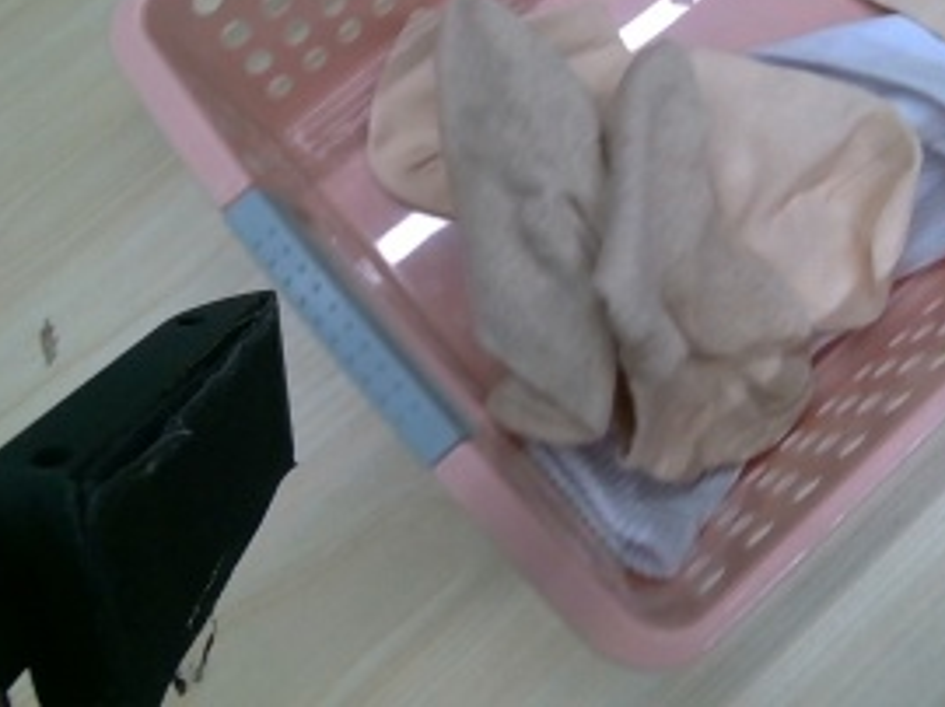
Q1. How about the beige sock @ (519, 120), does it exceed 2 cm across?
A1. yes

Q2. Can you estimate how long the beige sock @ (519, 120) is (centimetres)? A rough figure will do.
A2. 12

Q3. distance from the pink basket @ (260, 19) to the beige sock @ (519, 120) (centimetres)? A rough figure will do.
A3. 9

